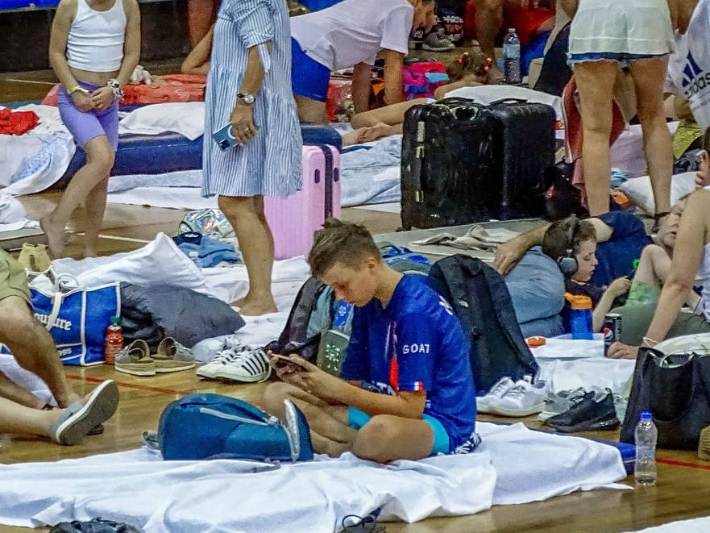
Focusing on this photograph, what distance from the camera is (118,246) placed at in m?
20.8

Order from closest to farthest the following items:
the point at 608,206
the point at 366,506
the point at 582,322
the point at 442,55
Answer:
the point at 366,506, the point at 582,322, the point at 608,206, the point at 442,55

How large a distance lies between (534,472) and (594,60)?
7.68m

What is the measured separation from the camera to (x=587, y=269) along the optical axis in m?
18.4

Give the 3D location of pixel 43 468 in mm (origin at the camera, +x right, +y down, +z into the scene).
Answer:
(-921, 597, 13776)

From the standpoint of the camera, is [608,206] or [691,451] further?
[608,206]

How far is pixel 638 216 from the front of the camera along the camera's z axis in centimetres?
1935

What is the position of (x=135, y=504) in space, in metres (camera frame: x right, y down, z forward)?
(-0.61, 0.67, 13.08)

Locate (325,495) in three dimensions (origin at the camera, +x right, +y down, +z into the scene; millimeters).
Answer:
(-82, 648, 13236)

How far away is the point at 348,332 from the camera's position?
1409 cm

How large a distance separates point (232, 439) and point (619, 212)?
205 inches

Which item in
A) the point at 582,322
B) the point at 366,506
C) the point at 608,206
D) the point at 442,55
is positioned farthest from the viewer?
the point at 442,55

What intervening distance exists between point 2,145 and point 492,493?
425 inches

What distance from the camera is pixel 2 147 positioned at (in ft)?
79.4

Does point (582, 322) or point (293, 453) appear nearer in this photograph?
point (293, 453)

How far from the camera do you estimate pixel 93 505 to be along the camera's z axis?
13057mm

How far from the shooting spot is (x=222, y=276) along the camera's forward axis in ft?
63.3

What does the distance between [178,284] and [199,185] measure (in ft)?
18.9

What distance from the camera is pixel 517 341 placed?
16.2 meters

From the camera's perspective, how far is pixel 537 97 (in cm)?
2555

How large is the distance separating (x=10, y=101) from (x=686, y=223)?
13.0m

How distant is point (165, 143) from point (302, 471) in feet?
37.2

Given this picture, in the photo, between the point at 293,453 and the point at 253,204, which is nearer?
the point at 293,453
